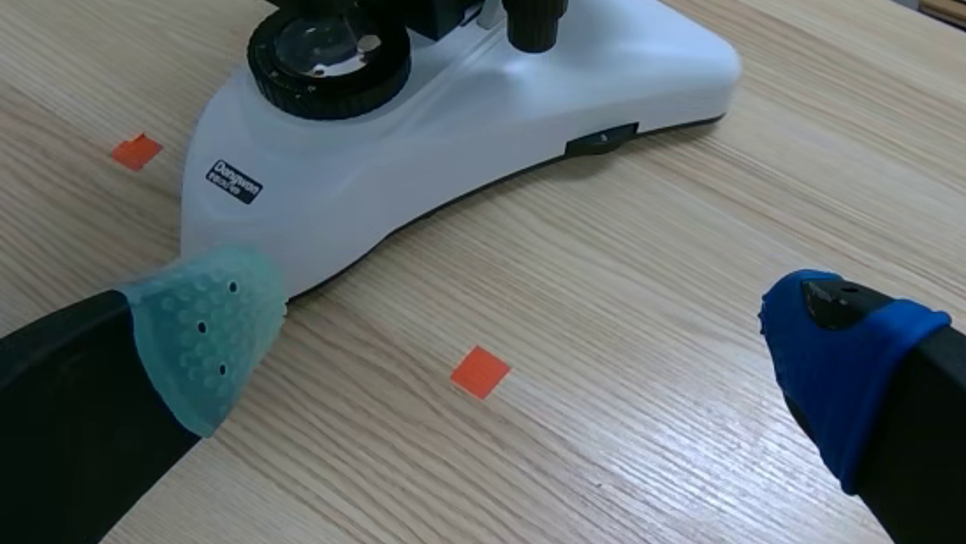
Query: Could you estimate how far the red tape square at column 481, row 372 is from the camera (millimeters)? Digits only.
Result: 304
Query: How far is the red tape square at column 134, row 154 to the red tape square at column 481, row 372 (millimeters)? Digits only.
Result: 214
